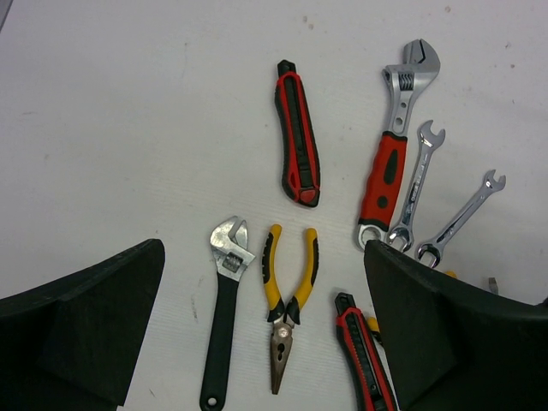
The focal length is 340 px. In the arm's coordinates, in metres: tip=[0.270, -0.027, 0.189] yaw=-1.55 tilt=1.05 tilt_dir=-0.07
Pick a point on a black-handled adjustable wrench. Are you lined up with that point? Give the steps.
Black-handled adjustable wrench: at (225, 317)
Spot straight below the gripper: (244, 255)
Gap right in the image ~ -0.017 m
Gap up in the image ~ -0.059 m
Image right, in the arm's axes = (cos(yaw), sin(yaw)) = (cos(-1.55), sin(-1.55)) = (0.021, -1.000)
Image up, in the arm's axes = (-sin(yaw), cos(yaw)) = (1.000, 0.021)
Move = gap right * image right + gap up * image up = -0.017 * (0.021, -1.000) + (-0.059) * (1.000, 0.021) = (-0.059, 0.016) m
Target = tip + move = (0.270, -0.027) + (-0.059, 0.016) = (0.211, -0.011) m
Distance to move = sqrt((-0.059)**2 + 0.016**2) = 0.061 m
Lined up (within 0.02 m)? 0.061 >= 0.02, so no
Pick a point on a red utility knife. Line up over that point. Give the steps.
Red utility knife: at (298, 137)
Spot straight below the gripper: (244, 255)
Gap right in the image ~ 0.056 m
Gap up in the image ~ 0.121 m
Image right, in the arm's axes = (cos(yaw), sin(yaw)) = (cos(-1.55), sin(-1.55)) = (0.021, -1.000)
Image up, in the arm's axes = (-sin(yaw), cos(yaw)) = (1.000, 0.021)
Move = gap right * image right + gap up * image up = 0.056 * (0.021, -1.000) + 0.121 * (1.000, 0.021) = (0.122, -0.053) m
Target = tip + move = (0.270, -0.027) + (0.122, -0.053) = (0.392, -0.080) m
Distance to move = sqrt(0.122**2 + (-0.053)**2) = 0.133 m
Lined up to begin with (within 0.02 m)? 0.133 >= 0.02, so no
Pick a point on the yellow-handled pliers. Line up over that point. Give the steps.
Yellow-handled pliers: at (273, 292)
Spot straight below the gripper: (244, 255)
Gap right in the image ~ 0.029 m
Gap up in the image ~ -0.036 m
Image right, in the arm's axes = (cos(yaw), sin(yaw)) = (cos(-1.55), sin(-1.55)) = (0.021, -1.000)
Image up, in the arm's axes = (-sin(yaw), cos(yaw)) = (1.000, 0.021)
Move = gap right * image right + gap up * image up = 0.029 * (0.021, -1.000) + (-0.036) * (1.000, 0.021) = (-0.035, -0.030) m
Target = tip + move = (0.270, -0.027) + (-0.035, -0.030) = (0.235, -0.057) m
Distance to move = sqrt((-0.035)**2 + (-0.030)**2) = 0.046 m
Lined up to begin with (within 0.02 m)? 0.046 >= 0.02, so no
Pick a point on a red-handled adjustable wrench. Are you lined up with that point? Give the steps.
Red-handled adjustable wrench: at (389, 162)
Spot straight below the gripper: (244, 255)
Gap right in the image ~ 0.154 m
Gap up in the image ~ 0.098 m
Image right, in the arm's axes = (cos(yaw), sin(yaw)) = (cos(-1.55), sin(-1.55)) = (0.021, -1.000)
Image up, in the arm's axes = (-sin(yaw), cos(yaw)) = (1.000, 0.021)
Move = gap right * image right + gap up * image up = 0.154 * (0.021, -1.000) + 0.098 * (1.000, 0.021) = (0.101, -0.152) m
Target = tip + move = (0.270, -0.027) + (0.101, -0.152) = (0.371, -0.179) m
Distance to move = sqrt(0.101**2 + (-0.152)**2) = 0.182 m
Lined up (within 0.02 m)? 0.182 >= 0.02, so no
